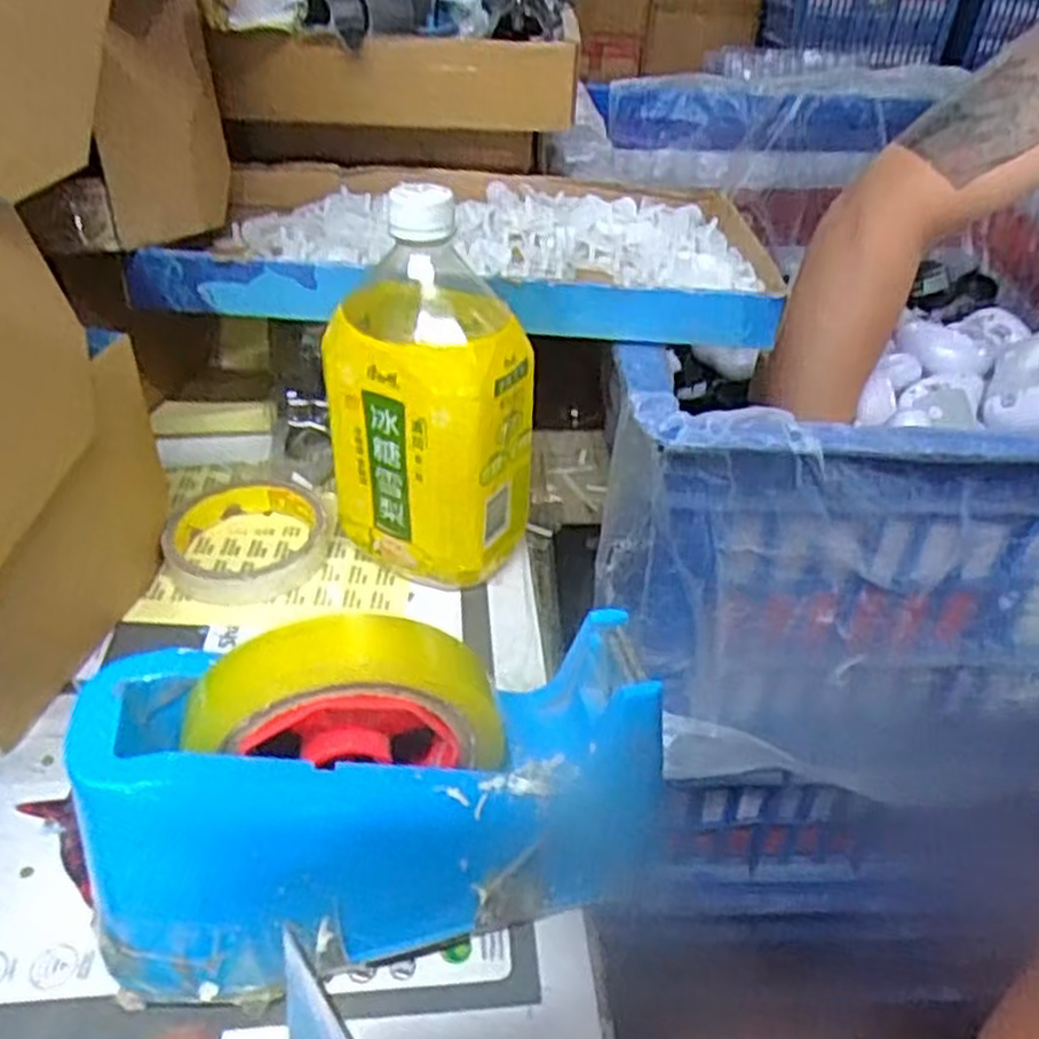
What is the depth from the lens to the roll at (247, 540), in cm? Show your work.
Edges: (161, 539), (332, 539)
Actual span across the view ≈ 9.6 cm
Span in pixels = 332 − 161 = 171 px
Focal length ≈ 890 px
Distance from the camera = focal length × actual span ÷ span in pixels = 890 × 9.6 ÷ 171 = 50.0 cm
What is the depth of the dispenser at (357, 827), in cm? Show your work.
Edges: (81, 835), (663, 782)
Actual span across the view ≈ 20.4 cm
Span in pixels = √((663 − 81)² + (835 − 782)²) = 584 px
Distance from the camera = focal length × actual span ÷ span in pixels = 890 × 20.4 ÷ 584 = 31.1 cm
